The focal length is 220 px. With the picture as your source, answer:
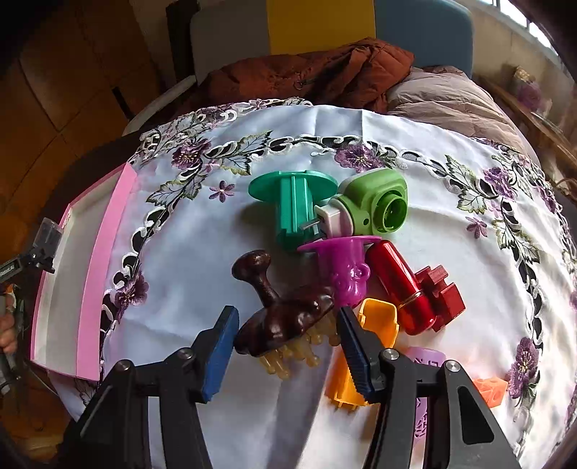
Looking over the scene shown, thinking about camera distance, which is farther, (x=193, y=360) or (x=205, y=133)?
(x=205, y=133)

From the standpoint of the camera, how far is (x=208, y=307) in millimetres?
161

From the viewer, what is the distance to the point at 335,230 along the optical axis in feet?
0.475

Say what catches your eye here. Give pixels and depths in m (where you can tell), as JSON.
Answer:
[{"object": "brown jacket", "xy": [310, 76], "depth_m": 0.421}, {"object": "orange cube", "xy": [490, 390]}, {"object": "dark red block", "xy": [440, 292], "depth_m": 0.117}, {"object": "red cylinder", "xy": [397, 281], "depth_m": 0.136}, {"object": "dark brown massager", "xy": [281, 318], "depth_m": 0.095}, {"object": "pillow", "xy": [451, 101]}]

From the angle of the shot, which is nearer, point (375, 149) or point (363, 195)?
point (363, 195)

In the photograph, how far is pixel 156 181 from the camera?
253mm

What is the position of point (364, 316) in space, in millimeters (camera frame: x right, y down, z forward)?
(49, 40, 131)

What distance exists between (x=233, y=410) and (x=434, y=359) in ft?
0.452

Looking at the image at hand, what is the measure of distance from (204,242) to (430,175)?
247mm

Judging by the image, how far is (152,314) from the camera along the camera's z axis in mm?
161

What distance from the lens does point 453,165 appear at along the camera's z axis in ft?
0.669

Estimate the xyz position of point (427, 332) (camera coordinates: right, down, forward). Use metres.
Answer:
(0.105, 0.059, 0.133)

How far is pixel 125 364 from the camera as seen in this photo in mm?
59

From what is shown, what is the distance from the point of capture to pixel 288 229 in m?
0.151

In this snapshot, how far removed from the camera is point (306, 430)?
0.110 m

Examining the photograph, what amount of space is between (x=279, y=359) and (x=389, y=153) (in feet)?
0.797

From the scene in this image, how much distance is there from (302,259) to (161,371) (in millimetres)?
132

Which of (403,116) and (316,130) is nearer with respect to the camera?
(316,130)
